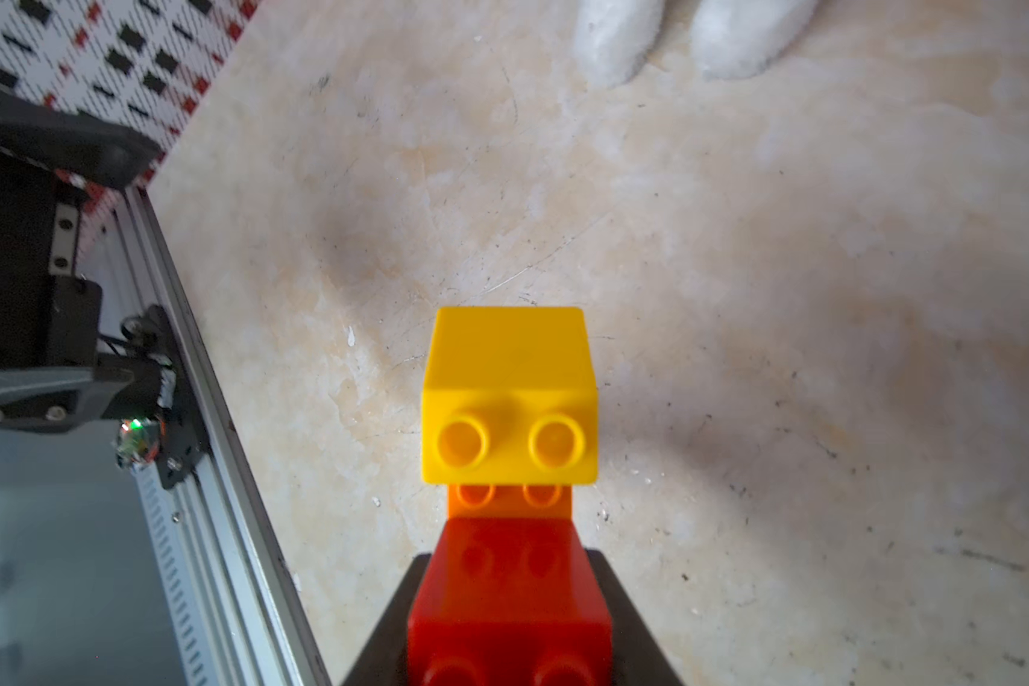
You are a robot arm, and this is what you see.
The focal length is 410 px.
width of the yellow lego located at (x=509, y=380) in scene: 1.3 inches
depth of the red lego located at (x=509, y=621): 2.4 inches
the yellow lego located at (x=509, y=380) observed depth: 3.0 inches
